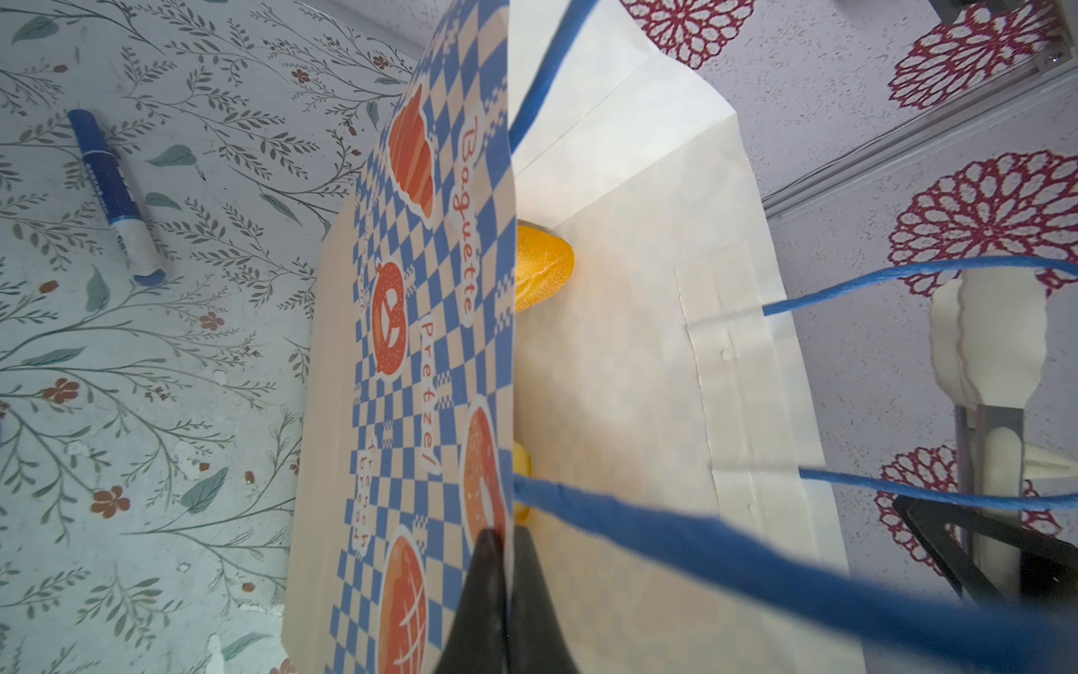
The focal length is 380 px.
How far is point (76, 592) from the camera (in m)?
0.233
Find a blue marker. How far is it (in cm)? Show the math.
Position in the image: (103, 167)
Edges: (75, 109), (155, 285)
Span in the image = √((155 - 75)² + (285 - 109)²) = 193 px
Real span ≈ 13.7 cm
Depth = focal length · real span / span in the image = 380 · 13.7 / 193 = 27.0 cm
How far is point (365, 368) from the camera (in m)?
0.181
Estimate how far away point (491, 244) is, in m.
0.092
